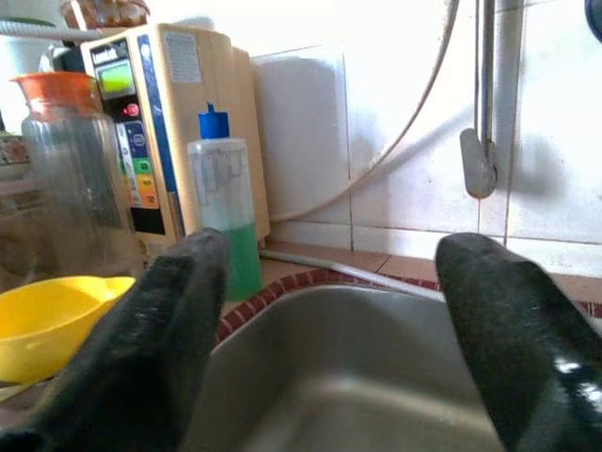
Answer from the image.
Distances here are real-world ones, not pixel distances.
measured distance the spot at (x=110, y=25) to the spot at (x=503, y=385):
56.7 centimeters
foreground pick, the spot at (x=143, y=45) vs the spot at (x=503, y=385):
the spot at (x=503, y=385)
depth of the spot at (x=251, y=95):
48.7 centimeters
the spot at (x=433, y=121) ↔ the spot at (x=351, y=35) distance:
14.3 centimeters
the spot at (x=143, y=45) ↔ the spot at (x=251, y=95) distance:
14.6 centimeters
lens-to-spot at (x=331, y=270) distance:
45.9 centimeters
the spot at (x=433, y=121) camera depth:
42.3 centimeters
